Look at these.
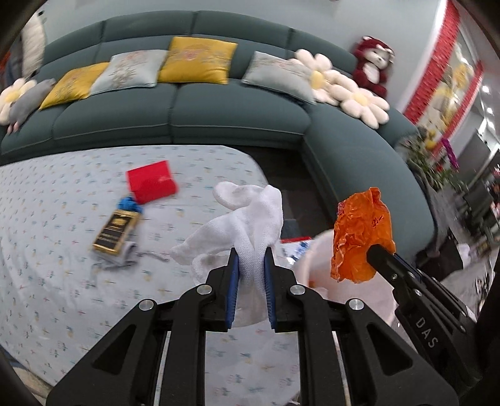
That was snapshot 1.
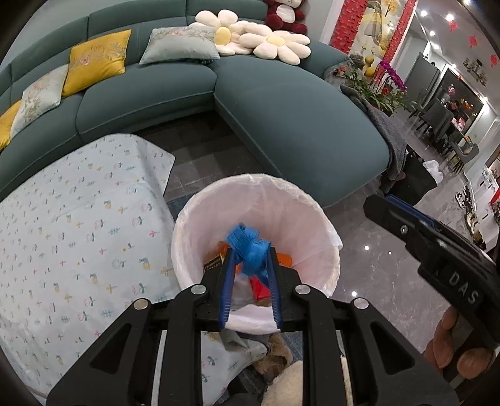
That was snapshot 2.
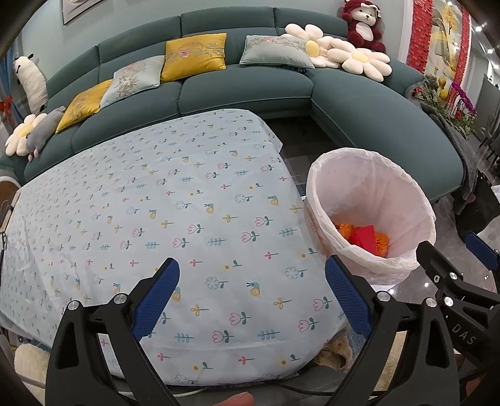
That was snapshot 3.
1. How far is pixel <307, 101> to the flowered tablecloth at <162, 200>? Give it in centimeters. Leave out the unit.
90.5
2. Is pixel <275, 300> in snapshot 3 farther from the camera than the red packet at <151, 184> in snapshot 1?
no
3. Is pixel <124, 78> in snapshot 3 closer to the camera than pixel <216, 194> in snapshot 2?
no
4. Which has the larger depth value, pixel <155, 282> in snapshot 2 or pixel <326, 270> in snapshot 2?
pixel <326, 270> in snapshot 2
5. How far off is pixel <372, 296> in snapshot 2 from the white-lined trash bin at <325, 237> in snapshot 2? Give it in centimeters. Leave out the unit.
72.3
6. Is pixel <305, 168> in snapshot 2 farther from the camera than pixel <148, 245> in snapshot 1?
yes
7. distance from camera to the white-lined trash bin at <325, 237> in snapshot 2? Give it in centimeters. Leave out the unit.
30.4
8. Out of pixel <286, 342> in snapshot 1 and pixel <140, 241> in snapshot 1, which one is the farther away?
pixel <140, 241> in snapshot 1
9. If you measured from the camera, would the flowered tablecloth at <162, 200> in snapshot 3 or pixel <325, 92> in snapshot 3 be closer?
flowered tablecloth at <162, 200> in snapshot 3
